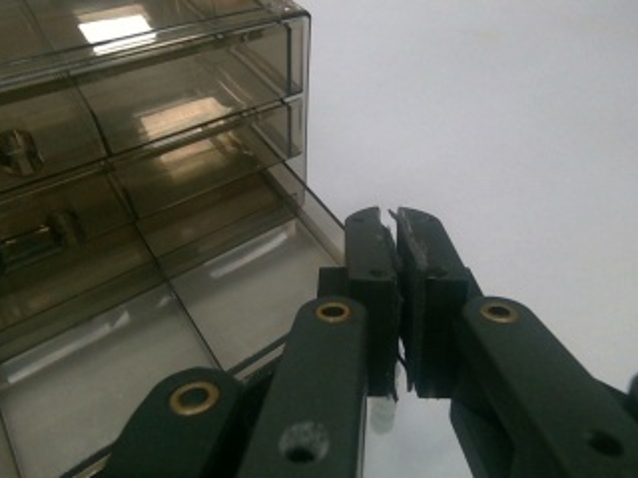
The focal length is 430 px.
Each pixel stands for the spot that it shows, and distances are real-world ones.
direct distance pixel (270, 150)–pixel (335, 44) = 21.0 centimetres.
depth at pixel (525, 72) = 34.7 centimetres.
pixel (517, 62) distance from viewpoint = 35.8 centimetres.
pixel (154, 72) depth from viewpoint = 14.3 centimetres.
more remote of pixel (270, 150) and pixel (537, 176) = Pixel (537, 176).
